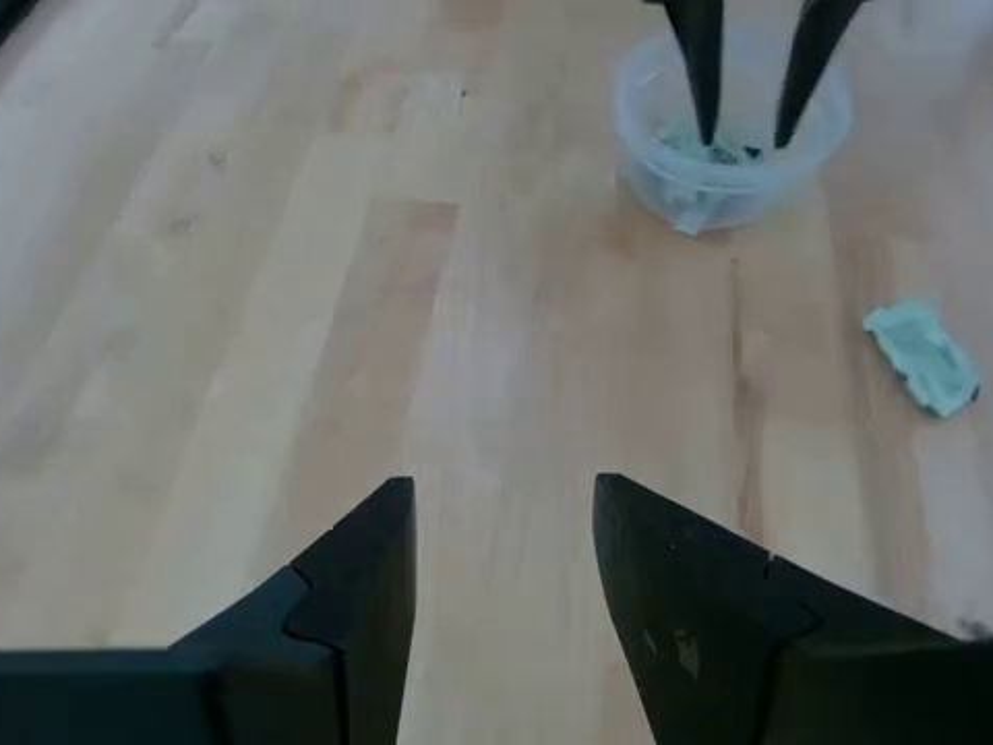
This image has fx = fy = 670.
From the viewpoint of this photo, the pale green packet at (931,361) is 287 mm away.
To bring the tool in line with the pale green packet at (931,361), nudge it right.
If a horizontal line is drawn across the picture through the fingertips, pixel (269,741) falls below it.
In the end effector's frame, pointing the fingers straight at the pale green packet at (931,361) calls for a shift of 203 mm to the right and 35 mm down.
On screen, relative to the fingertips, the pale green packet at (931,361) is higher.
